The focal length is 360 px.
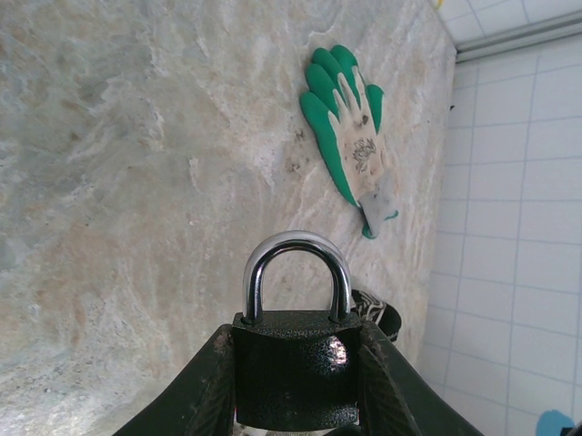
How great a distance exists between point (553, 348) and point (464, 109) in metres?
0.457

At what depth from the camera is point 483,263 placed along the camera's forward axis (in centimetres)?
63.8

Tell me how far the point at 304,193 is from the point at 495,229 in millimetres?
456

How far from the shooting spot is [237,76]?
0.286 metres

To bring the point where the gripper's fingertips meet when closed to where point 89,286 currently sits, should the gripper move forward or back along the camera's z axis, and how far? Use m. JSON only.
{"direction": "forward", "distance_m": 0.116}

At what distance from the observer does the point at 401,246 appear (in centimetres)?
52.2

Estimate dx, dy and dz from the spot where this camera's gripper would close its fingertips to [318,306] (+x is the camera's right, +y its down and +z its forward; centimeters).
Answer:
(2.9, 6.0, 28.5)

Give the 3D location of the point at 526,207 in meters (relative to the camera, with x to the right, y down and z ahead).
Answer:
(0.409, -0.021, 0.612)

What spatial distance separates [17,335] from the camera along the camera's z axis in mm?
186

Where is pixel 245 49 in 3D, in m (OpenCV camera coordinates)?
(-0.037, -0.140, 0.291)

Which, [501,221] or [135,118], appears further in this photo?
[501,221]

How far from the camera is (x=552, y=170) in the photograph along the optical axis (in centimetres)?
59.6

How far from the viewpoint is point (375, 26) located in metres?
0.441

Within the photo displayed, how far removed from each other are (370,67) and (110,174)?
1.120 ft

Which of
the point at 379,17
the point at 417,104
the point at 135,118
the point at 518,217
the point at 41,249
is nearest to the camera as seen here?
the point at 41,249

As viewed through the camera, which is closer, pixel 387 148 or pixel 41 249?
pixel 41 249

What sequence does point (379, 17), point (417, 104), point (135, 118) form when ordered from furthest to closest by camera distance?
point (417, 104) → point (379, 17) → point (135, 118)

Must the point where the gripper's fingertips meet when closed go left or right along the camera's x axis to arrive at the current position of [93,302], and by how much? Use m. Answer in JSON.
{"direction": "left", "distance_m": 0.120}

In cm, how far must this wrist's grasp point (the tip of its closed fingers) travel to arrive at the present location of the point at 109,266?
16.8

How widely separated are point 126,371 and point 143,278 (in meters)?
0.061

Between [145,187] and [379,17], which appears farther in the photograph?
[379,17]

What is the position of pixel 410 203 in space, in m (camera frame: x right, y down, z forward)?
(0.182, -0.025, 0.539)

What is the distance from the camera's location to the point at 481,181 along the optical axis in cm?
66.6

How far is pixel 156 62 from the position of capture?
236 mm

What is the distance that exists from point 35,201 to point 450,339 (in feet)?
2.195

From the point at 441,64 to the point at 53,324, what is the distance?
0.655 m

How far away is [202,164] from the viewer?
0.266m
